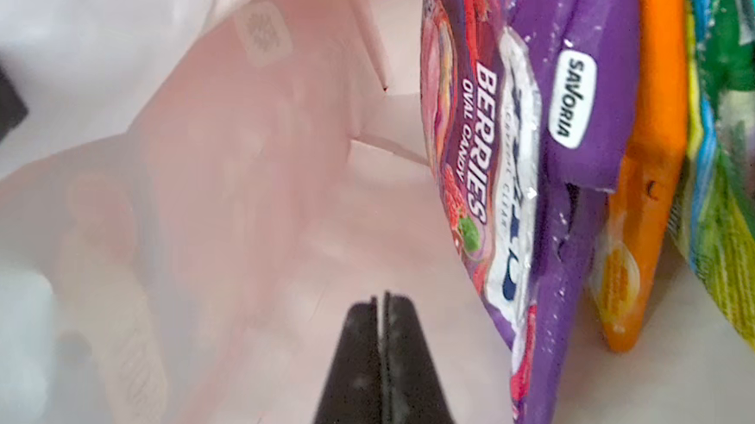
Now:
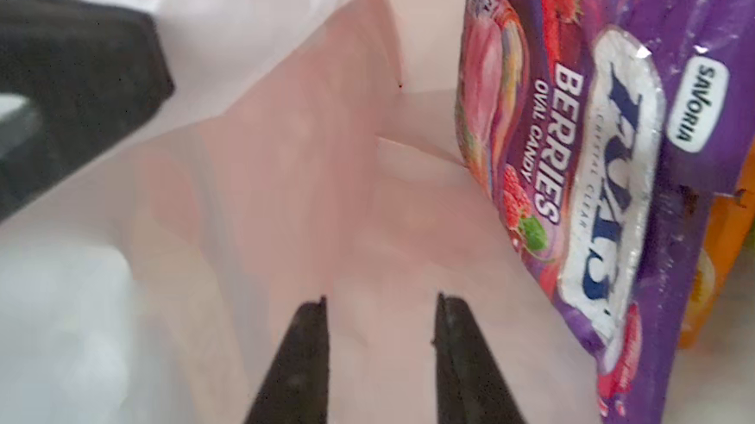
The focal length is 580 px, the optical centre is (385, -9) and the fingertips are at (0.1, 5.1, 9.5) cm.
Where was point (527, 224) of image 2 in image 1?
[464, 224]
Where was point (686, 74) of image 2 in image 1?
[558, 68]
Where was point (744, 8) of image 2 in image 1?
out of view
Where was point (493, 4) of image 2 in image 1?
[433, 5]
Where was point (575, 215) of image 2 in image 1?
[497, 214]
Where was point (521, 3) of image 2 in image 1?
[450, 3]
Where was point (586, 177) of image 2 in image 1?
[503, 176]
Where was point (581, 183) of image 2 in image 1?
[500, 182]
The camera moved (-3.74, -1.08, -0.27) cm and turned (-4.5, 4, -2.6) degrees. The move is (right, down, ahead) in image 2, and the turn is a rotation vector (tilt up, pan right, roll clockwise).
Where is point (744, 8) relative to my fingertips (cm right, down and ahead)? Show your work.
Match in image 1: out of view, so can't triangulate
Estimated depth ≈ 14.2 cm
Right of the camera = (x − centre x) × depth / focal length = (744 − 385) × 14.2 / 580 = 8.8 cm
Down from the camera = (y − centre y) × depth / focal length = (8 − (-9)) × 14.2 / 580 = 0.4 cm
Offset = (right, down, depth) − fingertips = (8.8, 0.4, 14.2) − (0.1, 5.1, 9.5) = (8.7, -4.7, 4.7) cm
Would closing now pinch that exact spot? no
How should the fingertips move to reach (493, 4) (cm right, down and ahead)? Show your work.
Match in image 1: (433, 5)
Lens distortion: small
Without the rotation = (433, 5) rotated by (4.5, -4, 2.6) degrees = (393, -39)
Disparity in x = 393 − 493 = -100 px
Pixels from centre = 393 − 385 = 8 px
Depth = (focal length × move right − pixels from centre × move ahead) / disparity = (580 × (-3.74) − 8 × (-0.27)) / (-100) = (-2169.2 − (-2.16)) / (-100) = -2167.04 / (-100) = 21.7 cm
Right of the camera = (x − centre x) × depth / focal length = (493 − 385) × 21.7 / 580 = 4.0 cm
Down from the camera = (y − centre y) × depth / focal length = (4 − (-9)) × 21.7 / 580 = 0.5 cm
Offset = (right, down, depth) − fingertips = (4.0, 0.5, 21.7) − (0.1, 5.1, 9.5) = (3.9, -4.6, 12.2) cm
Would closing now pinch that exact spot? no
